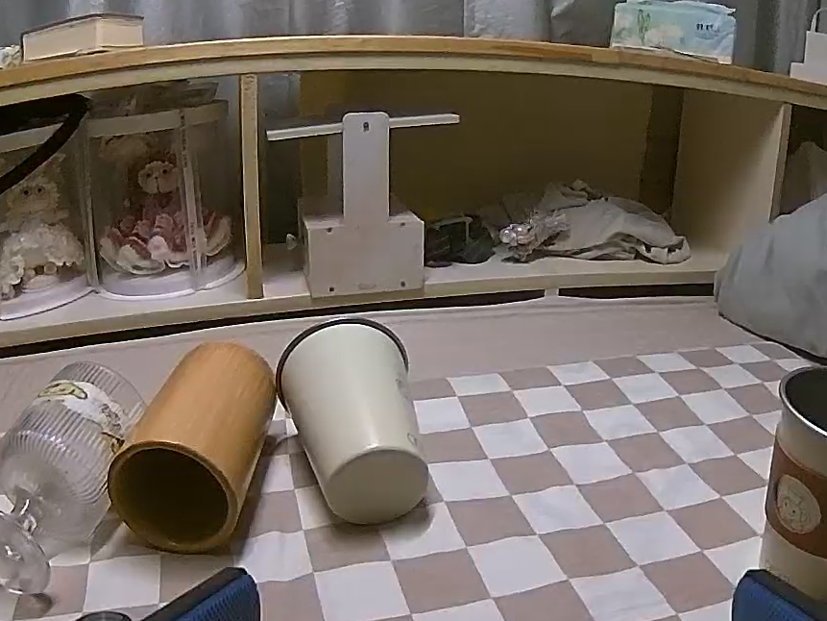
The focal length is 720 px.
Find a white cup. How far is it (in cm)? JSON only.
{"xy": [340, 371], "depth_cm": 39.9}
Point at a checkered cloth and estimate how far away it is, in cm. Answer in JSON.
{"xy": [543, 619], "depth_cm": 33.0}
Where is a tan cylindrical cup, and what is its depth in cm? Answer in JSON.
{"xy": [206, 445], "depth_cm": 33.5}
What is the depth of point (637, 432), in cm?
48.5
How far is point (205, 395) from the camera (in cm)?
36.7
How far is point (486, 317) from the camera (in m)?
0.791
